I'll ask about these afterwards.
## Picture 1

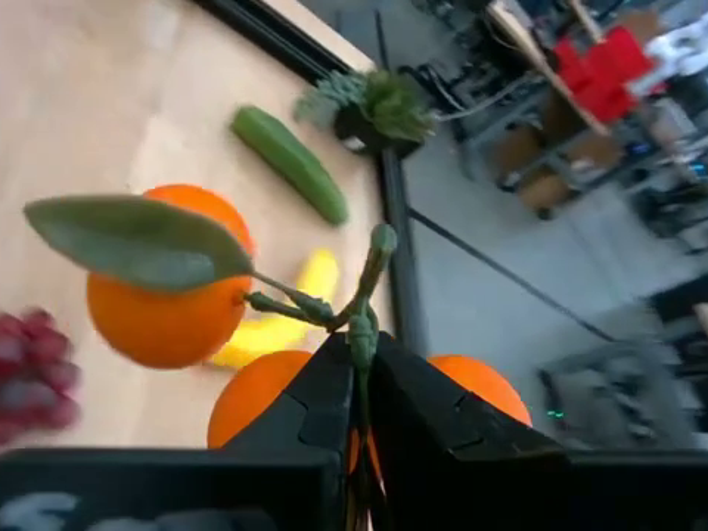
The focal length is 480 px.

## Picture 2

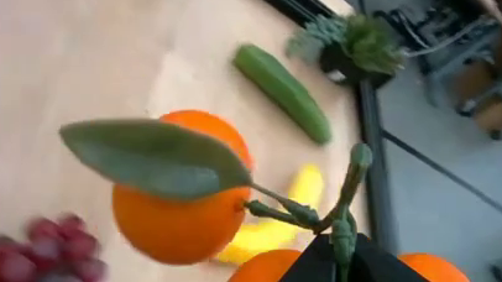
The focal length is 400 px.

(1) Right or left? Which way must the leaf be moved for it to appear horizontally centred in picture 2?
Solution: Right
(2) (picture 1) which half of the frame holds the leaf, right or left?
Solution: Left
